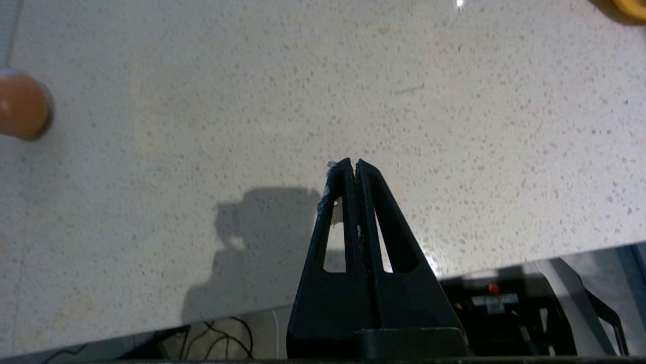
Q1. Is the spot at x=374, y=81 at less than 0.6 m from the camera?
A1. yes

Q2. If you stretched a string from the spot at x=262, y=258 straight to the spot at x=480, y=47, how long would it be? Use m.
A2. Around 0.244 m.

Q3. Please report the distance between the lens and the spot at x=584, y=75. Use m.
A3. 0.257 m, roughly.

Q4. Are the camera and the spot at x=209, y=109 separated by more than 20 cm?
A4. yes

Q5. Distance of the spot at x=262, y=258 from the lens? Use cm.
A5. Roughly 24.5 cm from the viewpoint.

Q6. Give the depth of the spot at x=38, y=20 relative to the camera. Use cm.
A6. Approximately 28.6 cm.

